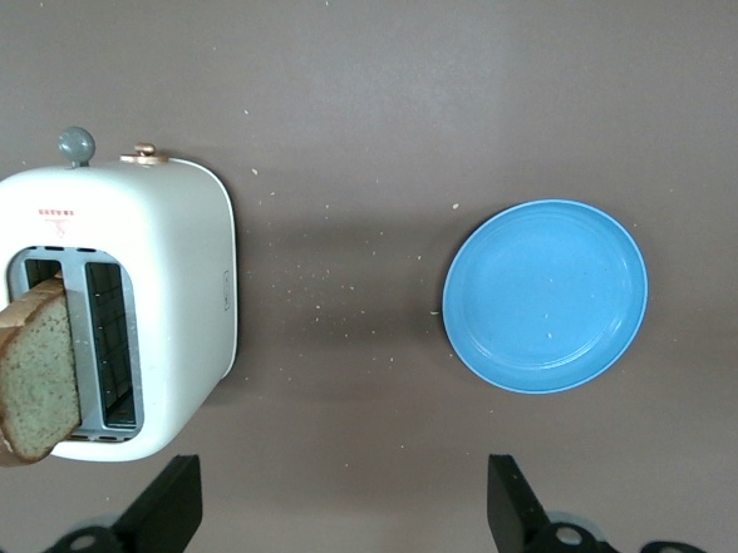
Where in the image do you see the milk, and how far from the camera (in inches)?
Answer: I can't find the milk in this picture.
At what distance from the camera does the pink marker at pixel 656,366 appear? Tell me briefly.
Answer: I don't see a pink marker.
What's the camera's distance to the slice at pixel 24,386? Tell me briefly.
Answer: Looks like 12.1 in.
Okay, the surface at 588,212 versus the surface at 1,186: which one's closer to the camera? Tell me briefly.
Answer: That's the surface at 1,186.
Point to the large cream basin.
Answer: There isn't a large cream basin in this view.
